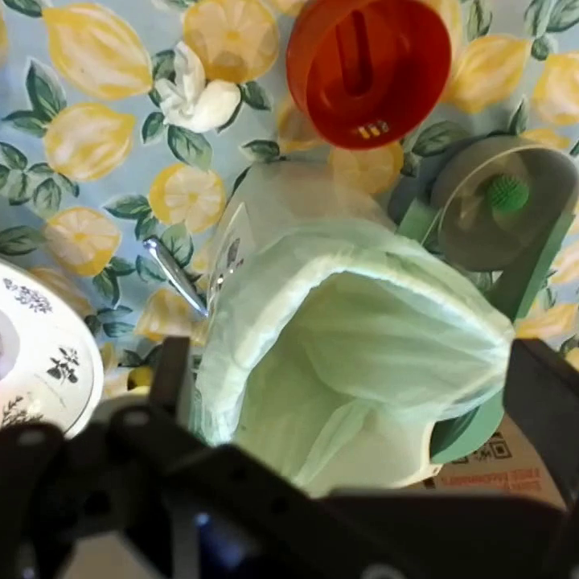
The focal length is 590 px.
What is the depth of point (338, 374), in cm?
53.4
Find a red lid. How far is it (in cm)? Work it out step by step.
Pixel: (370, 45)
Edges: (287, 74), (448, 74)
Size in pixels = 448 - 287 = 161 px
Physical size ~ 12.8 cm
Distance from the camera = focal length * physical size / size in pixels = 590 * 12.8 / 161 = 46.9 cm
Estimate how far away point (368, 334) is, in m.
0.534
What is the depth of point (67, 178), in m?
0.537
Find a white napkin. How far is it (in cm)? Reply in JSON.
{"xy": [198, 105], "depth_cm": 47.5}
